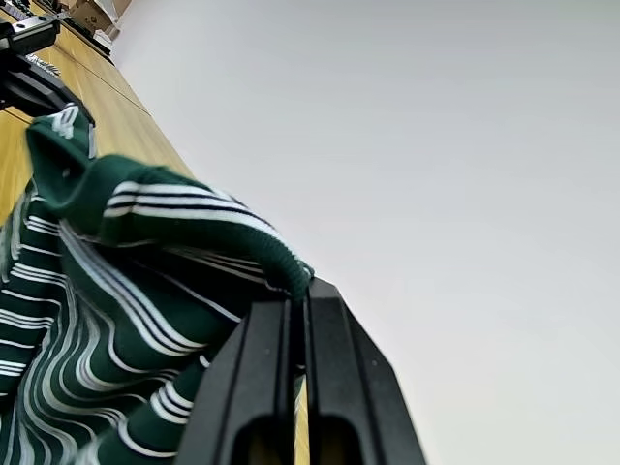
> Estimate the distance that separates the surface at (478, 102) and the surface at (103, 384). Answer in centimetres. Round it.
70 cm.
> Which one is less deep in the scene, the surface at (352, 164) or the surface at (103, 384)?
The surface at (103, 384).
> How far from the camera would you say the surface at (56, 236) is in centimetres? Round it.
16 cm.
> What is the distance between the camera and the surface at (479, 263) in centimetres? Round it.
50 cm.
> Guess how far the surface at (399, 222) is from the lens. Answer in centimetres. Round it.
61 cm.
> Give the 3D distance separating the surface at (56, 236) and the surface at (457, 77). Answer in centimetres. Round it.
73 cm.
